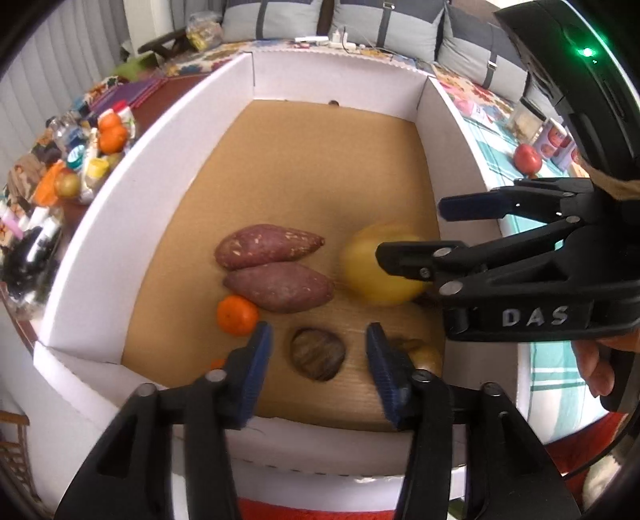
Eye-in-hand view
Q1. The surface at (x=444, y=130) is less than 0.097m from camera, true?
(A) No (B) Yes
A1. (A)

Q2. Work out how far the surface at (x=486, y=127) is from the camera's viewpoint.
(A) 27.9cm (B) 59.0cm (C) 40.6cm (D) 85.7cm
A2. (C)

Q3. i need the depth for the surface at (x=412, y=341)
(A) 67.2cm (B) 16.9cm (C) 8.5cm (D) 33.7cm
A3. (B)

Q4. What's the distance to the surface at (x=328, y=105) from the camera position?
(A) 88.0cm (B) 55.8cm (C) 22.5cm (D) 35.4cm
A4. (D)

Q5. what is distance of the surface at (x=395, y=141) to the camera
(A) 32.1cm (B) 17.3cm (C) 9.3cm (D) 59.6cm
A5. (A)

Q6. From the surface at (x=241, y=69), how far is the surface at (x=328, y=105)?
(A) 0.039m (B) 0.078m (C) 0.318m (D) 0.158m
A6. (D)

